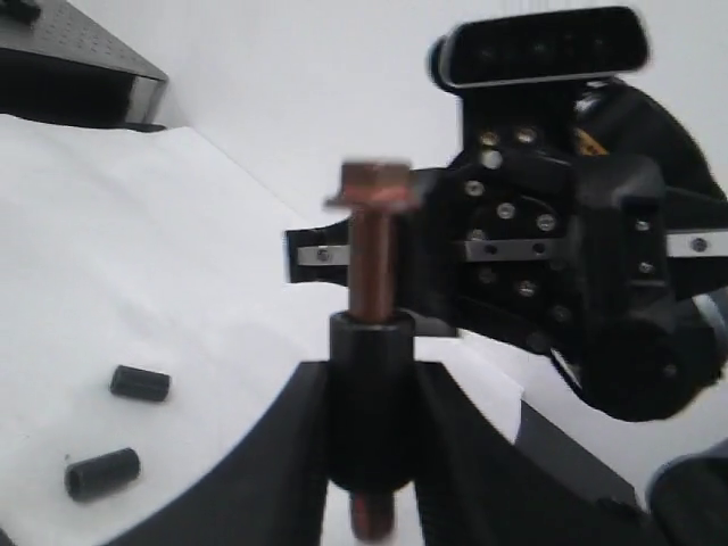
Give me the depth of the copper bolt at (370,243). Estimated at 10.7 centimetres.
Estimate the camera's range to the black sleeve at (370,398). Approximately 10.5 centimetres.
which one closer to camera, point (506,341) or point (27,127)? Point (506,341), by the look of it.
Check the photo: how much farther is point (220,188) than point (280,385)? 26.5 centimetres more distance.
